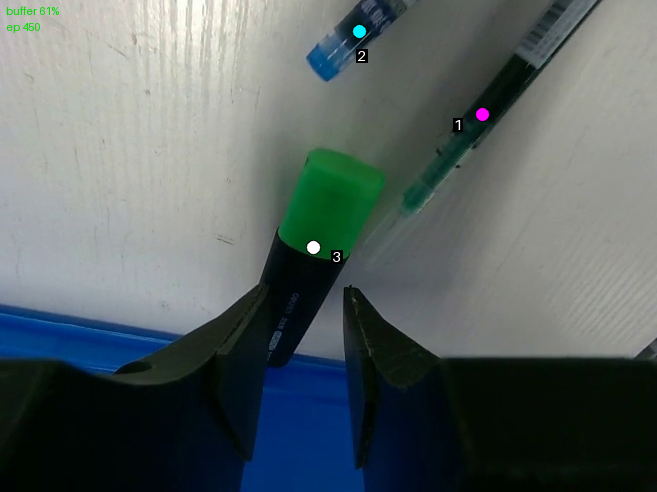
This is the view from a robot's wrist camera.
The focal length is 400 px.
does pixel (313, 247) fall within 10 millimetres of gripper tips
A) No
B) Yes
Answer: A
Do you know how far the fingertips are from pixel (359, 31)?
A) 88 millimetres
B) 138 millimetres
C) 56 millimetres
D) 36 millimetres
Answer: A
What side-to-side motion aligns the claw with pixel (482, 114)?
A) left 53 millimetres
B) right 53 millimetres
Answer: B
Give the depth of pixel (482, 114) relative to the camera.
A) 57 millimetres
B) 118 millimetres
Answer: B
